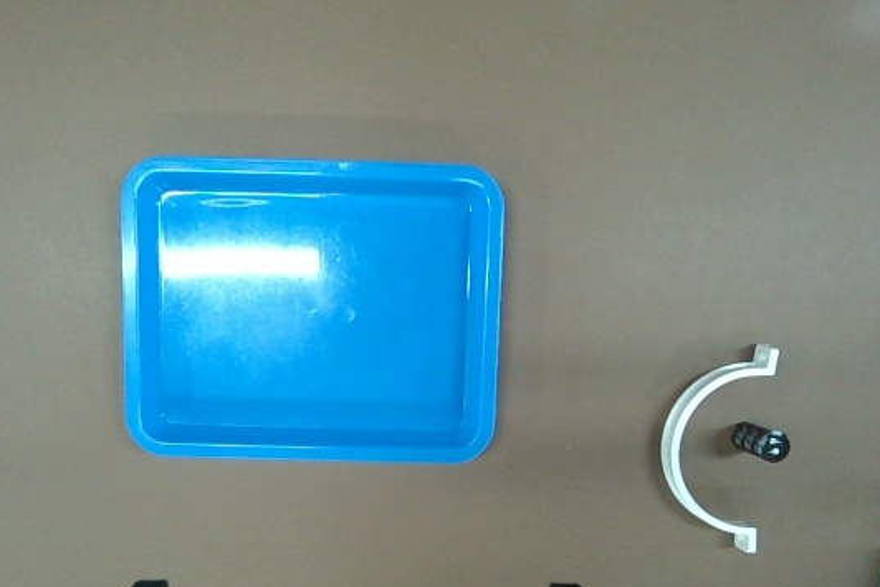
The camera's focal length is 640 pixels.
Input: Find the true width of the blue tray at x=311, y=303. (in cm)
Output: 33.4 centimeters
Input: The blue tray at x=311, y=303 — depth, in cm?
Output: Around 59.5 centimeters.
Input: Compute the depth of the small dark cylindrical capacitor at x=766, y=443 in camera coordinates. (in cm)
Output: Looks like 57.0 centimeters.
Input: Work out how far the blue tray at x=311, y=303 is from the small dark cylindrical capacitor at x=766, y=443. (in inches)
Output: Best guess: 16.9 inches.
